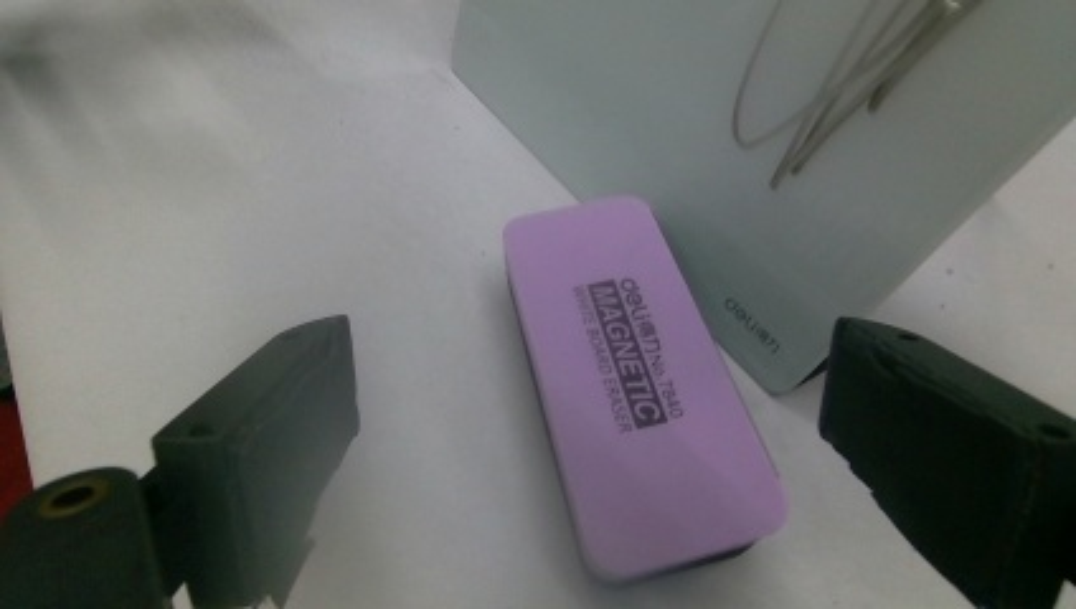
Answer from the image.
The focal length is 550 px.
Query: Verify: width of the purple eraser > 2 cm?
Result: Yes
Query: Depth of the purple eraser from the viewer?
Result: 13.2 cm
